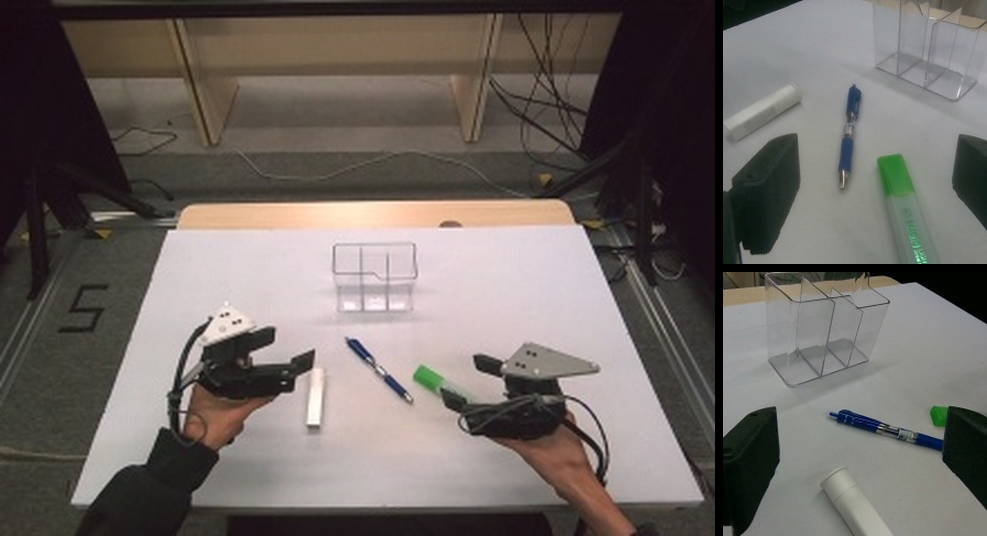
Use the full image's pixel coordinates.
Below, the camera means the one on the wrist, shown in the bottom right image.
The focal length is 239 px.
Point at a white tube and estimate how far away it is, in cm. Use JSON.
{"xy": [855, 503], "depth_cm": 17.3}
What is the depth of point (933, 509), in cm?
20.6
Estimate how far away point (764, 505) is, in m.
0.180
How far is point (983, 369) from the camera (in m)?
0.381
